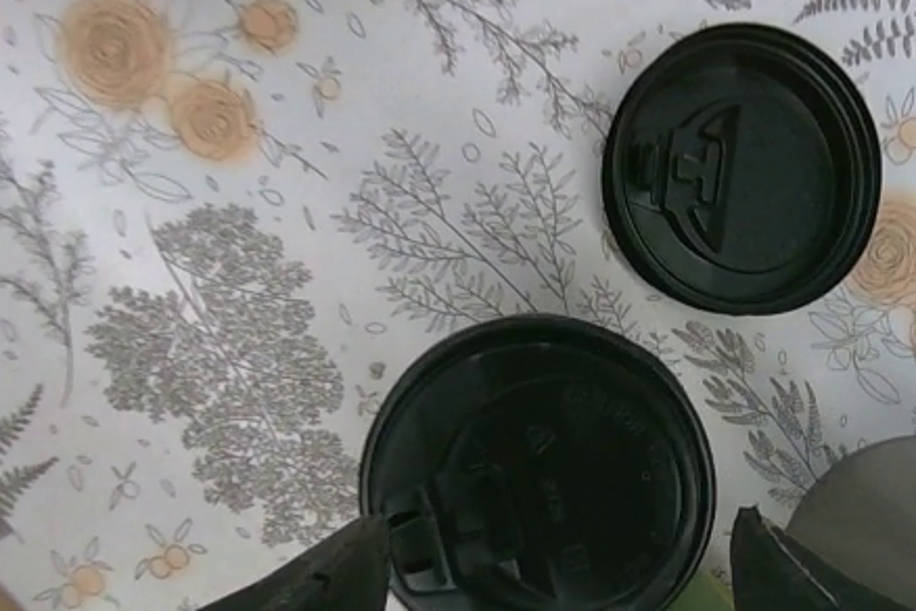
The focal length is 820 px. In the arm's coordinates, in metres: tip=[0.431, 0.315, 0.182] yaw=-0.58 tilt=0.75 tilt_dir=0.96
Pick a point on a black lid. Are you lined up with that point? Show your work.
Black lid: at (741, 151)
Spot straight below the gripper: (558, 481)
Gap right in the image ≈ 0.061 m
Gap up in the image ≈ 0.094 m
Image right, in the arm's axes = (cos(yaw), sin(yaw)) = (cos(-0.58), sin(-0.58)) = (0.836, -0.548)
Image up, in the arm's axes = (-sin(yaw), cos(yaw)) = (0.548, 0.836)
Move = gap right × image right + gap up × image up = 0.061 × (0.836, -0.548) + 0.094 × (0.548, 0.836) = (0.103, 0.045) m
New position = tip + move = (0.431, 0.315) + (0.103, 0.045) = (0.534, 0.360) m
Distance to move = √(0.103² + 0.045²) = 0.112 m
Lined up (within 0.02 m)? 0.112 ≥ 0.02, so no
